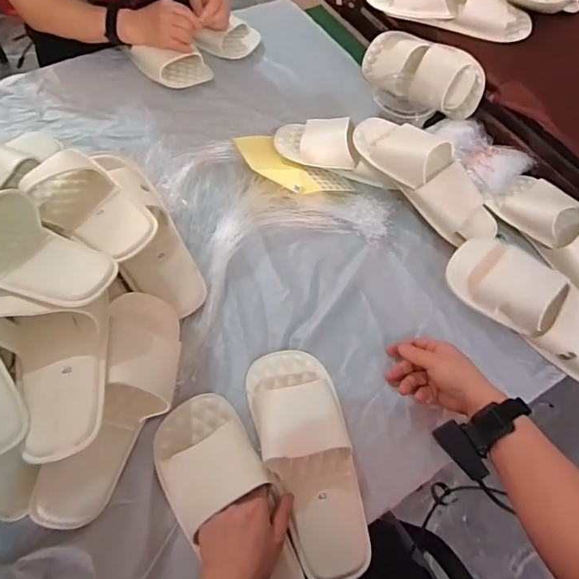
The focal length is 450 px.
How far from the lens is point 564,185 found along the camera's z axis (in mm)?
757

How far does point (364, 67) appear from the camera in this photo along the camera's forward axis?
90.5 centimetres

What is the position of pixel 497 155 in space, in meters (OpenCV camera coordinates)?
(0.360, -0.231, 0.774)

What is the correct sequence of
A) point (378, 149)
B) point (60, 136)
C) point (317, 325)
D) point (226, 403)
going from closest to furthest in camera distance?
point (226, 403), point (317, 325), point (378, 149), point (60, 136)

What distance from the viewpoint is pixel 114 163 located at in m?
0.677

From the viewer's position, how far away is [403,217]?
29.15 inches

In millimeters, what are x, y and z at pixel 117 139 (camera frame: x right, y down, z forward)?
(-300, -260, 788)

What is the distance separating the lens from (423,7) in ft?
2.663

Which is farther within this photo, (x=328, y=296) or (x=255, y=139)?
(x=255, y=139)

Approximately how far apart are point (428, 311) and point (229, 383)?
30.7 centimetres

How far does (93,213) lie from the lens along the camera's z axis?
0.587 meters

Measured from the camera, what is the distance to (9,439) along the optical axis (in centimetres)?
44.8

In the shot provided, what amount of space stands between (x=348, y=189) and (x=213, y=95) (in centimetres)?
34.3

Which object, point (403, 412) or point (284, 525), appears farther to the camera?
point (403, 412)

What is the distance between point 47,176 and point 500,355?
0.690m

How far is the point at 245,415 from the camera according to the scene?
0.582 metres

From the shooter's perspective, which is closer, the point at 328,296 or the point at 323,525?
the point at 323,525

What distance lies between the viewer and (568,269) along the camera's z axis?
67.8 centimetres

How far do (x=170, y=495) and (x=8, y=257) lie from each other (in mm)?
331

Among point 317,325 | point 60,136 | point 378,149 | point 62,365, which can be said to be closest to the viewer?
point 62,365

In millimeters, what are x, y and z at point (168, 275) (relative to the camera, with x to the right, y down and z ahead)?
(-174, -19, 647)

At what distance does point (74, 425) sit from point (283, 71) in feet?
2.499

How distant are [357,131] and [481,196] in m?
0.228
